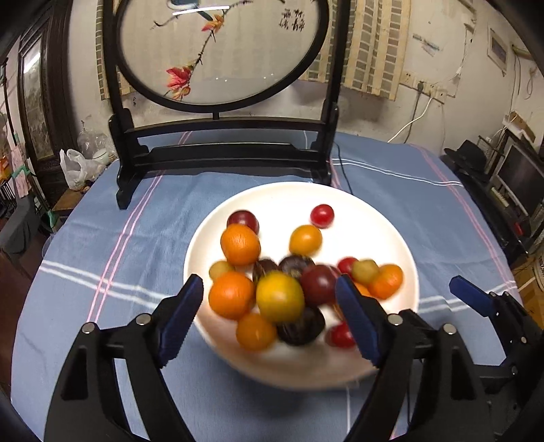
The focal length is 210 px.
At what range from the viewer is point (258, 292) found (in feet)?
0.496

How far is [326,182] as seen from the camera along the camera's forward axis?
305mm

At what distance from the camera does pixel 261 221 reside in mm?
274

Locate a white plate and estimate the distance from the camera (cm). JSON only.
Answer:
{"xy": [362, 227], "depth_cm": 26.4}

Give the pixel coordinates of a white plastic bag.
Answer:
(77, 168)

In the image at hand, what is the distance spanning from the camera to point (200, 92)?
9.57 inches

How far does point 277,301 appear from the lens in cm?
14.5

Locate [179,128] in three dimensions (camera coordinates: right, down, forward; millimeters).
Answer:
(-140, -148, 280)

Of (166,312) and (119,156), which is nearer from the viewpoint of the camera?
(166,312)

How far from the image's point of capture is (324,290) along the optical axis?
0.530 feet

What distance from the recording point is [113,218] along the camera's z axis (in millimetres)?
270

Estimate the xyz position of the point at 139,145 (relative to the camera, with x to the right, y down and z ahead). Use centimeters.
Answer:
(-24.4, -14.8, 32.0)

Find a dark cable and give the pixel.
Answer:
(343, 173)

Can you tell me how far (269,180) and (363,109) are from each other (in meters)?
0.850

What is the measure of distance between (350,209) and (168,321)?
26.4 centimetres

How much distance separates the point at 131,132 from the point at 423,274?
1.640ft

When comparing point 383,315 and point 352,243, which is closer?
point 383,315

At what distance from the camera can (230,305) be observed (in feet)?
0.531

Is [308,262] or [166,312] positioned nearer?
[166,312]

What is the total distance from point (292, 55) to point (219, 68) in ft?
0.329

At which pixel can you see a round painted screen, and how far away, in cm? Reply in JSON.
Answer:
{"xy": [220, 50], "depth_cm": 20.2}
